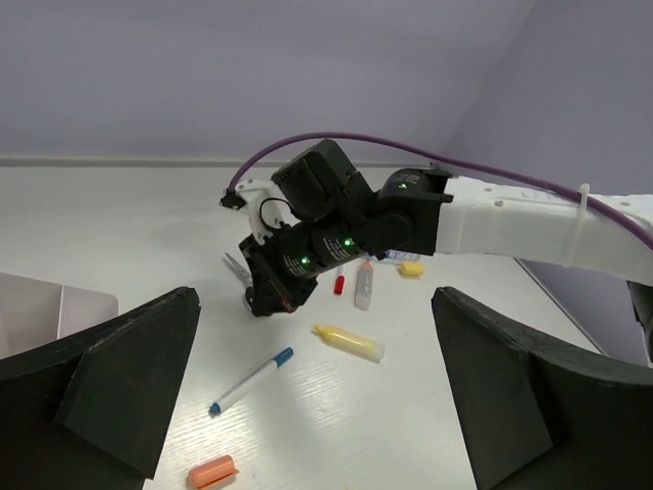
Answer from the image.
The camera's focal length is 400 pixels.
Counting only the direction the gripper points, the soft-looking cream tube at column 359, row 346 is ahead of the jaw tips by 0.158 m.
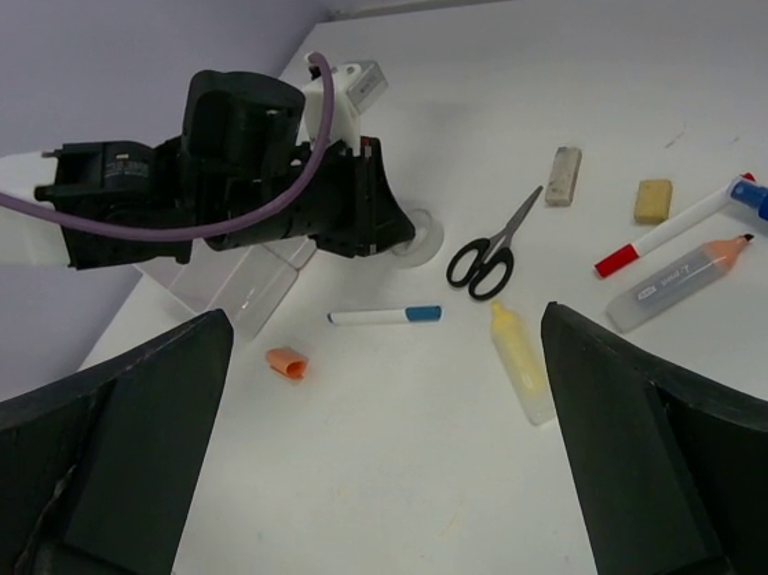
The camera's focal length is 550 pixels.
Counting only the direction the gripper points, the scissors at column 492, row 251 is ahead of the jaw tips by 0.216 m.
